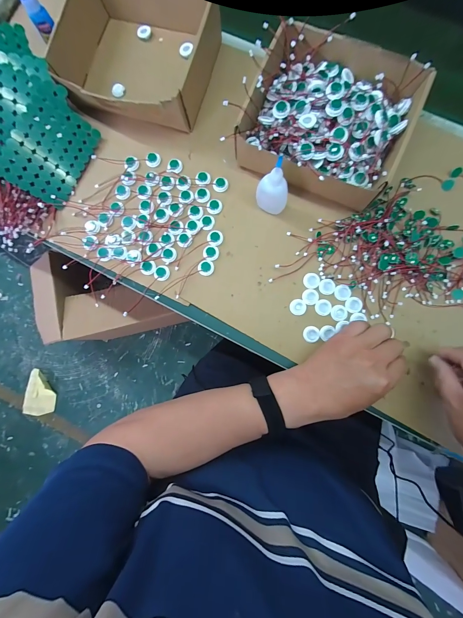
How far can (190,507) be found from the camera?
0.24 metres

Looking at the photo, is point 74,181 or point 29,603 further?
point 74,181

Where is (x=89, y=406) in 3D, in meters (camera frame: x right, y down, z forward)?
(-0.599, 0.409, 1.101)

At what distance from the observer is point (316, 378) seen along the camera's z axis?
31.7cm

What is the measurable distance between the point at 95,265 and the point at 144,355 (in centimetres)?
77.9

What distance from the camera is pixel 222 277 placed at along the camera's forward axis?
387 mm

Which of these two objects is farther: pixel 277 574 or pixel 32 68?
pixel 32 68

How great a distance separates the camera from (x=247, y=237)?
39.5 cm

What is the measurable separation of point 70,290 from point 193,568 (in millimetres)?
898

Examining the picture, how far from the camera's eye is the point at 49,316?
2.913ft

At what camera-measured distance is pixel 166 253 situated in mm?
395

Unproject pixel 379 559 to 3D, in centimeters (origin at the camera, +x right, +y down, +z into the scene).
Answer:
(14.8, 24.9, 26.0)

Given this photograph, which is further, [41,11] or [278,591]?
[41,11]

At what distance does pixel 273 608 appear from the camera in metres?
0.19

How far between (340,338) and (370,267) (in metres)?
0.12

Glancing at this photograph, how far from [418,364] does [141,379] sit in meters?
1.01

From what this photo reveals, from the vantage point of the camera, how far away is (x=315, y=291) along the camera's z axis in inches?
14.87

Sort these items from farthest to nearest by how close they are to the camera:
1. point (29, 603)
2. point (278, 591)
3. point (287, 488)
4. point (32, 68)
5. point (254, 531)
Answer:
point (32, 68), point (287, 488), point (254, 531), point (278, 591), point (29, 603)

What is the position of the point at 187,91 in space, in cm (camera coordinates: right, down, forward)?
(-6.2, -30.1, 36.3)

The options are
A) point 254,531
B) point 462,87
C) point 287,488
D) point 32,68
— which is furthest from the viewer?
point 462,87

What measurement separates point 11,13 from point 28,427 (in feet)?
4.21

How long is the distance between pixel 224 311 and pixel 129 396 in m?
0.91

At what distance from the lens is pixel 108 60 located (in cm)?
43.8
